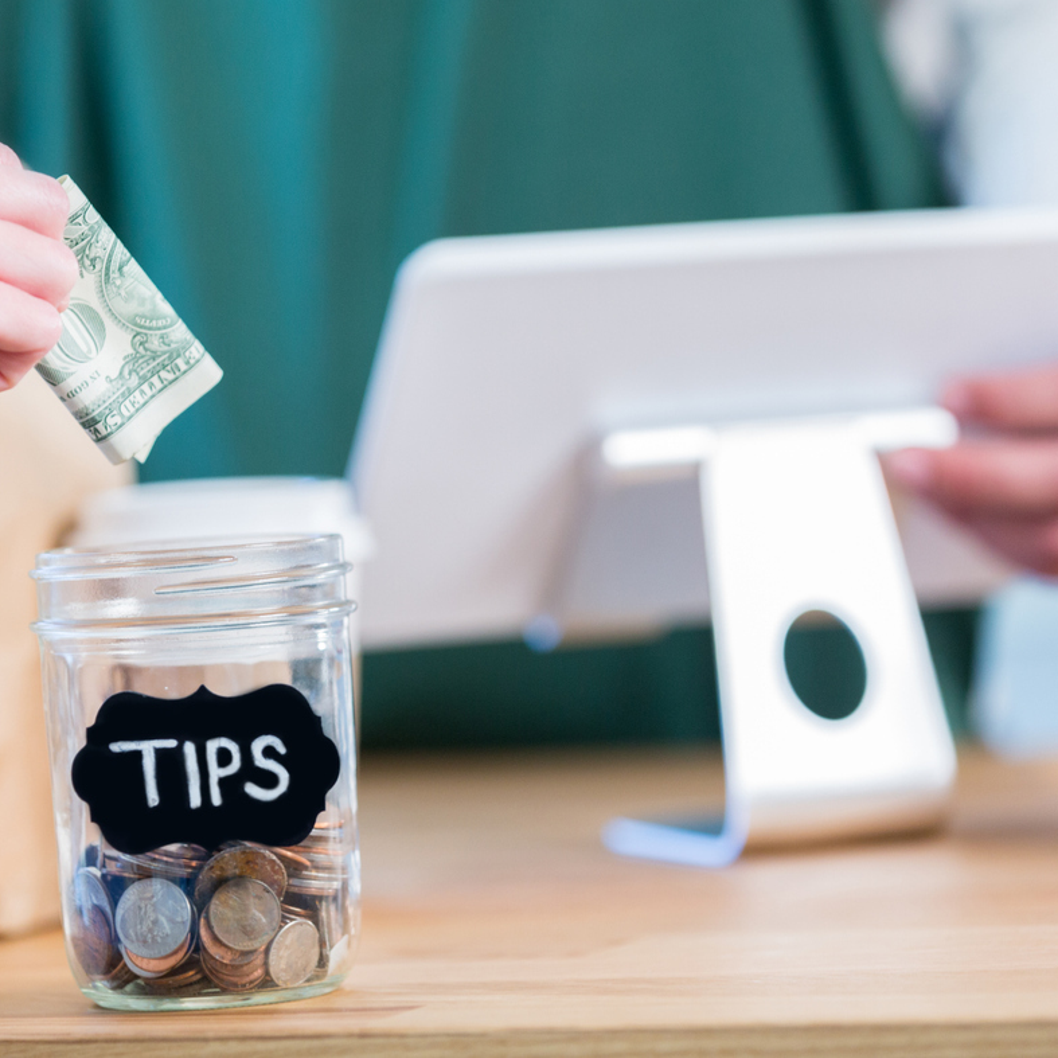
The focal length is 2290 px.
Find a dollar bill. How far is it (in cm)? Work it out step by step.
Location: (120, 346)
Edges: (69, 178), (143, 460)
Apparent size = sqrt((143 - 69)^2 + (460 - 178)^2) = 292 px
Real size: about 7.7 cm
Distance from the camera = focal length * real size / apparent size = 2290 * 7.7 / 292 = 60.4 cm
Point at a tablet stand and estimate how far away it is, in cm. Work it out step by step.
Location: (766, 581)
Edges: (787, 424), (820, 838)
Apparent size = sqrt((820 - 787)^2 + (838 - 424)^2) = 415 px
Real size: about 14.6 cm
Distance from the camera = focal length * real size / apparent size = 2290 * 14.6 / 415 = 80.6 cm
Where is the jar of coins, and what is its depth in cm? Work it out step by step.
Location: (202, 769)
Edges: (188, 546), (215, 1004)
Apparent size = sqrt((215 - 188)^2 + (1004 - 546)^2) = 459 px
Real size: about 11.5 cm
Distance from the camera = focal length * real size / apparent size = 2290 * 11.5 / 459 = 57.4 cm
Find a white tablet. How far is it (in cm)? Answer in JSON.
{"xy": [674, 360], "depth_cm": 79.3}
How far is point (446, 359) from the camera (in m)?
0.772
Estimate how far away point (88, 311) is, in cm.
60.3
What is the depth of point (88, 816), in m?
0.578
